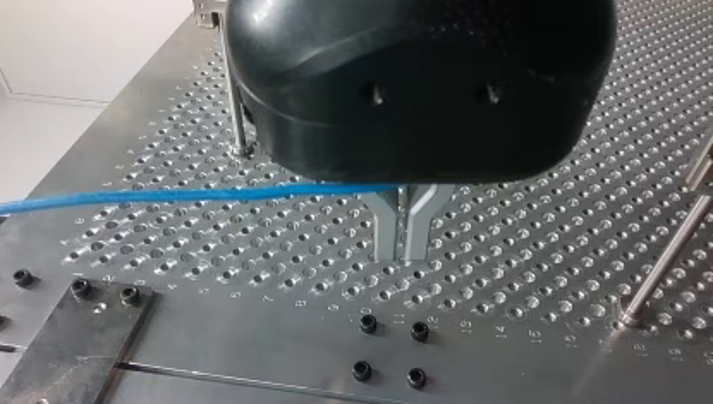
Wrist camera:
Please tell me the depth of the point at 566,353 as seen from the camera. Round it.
around 30 centimetres
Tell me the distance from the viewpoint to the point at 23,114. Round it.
around 169 centimetres
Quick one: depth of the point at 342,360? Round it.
around 29 centimetres
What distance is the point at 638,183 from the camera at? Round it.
around 41 centimetres
